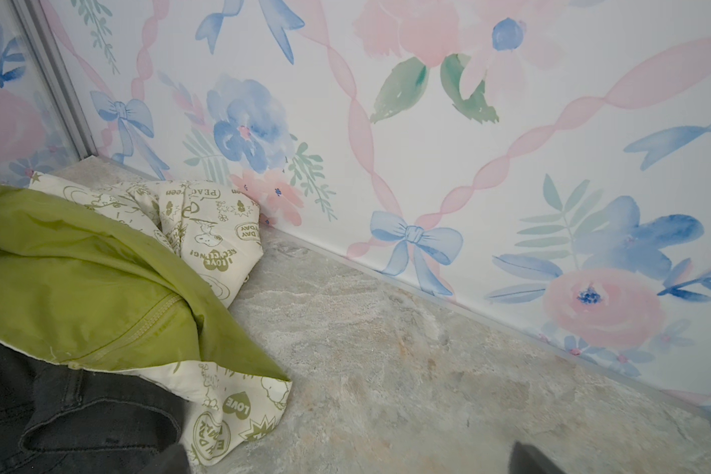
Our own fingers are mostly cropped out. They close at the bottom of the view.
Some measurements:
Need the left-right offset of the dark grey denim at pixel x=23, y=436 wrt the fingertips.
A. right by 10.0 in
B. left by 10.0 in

B. left by 10.0 in

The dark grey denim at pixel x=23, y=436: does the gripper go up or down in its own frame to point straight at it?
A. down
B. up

A. down

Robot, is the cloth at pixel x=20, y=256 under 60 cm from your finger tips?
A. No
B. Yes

B. Yes

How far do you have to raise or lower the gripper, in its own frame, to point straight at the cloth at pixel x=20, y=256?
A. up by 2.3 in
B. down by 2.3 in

B. down by 2.3 in

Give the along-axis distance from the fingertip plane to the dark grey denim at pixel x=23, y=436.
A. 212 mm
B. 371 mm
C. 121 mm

C. 121 mm

